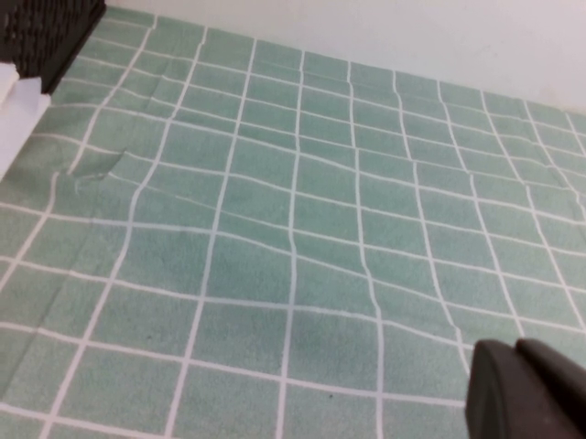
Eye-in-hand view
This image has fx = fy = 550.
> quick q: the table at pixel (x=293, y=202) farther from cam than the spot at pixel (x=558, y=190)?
no
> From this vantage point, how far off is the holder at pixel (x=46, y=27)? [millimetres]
approx. 391 millimetres
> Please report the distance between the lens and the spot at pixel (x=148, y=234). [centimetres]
approx. 32 centimetres
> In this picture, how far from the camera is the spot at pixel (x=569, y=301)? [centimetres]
approx. 38 centimetres
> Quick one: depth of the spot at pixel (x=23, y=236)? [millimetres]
approx. 302 millimetres
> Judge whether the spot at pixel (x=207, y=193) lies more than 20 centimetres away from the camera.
yes
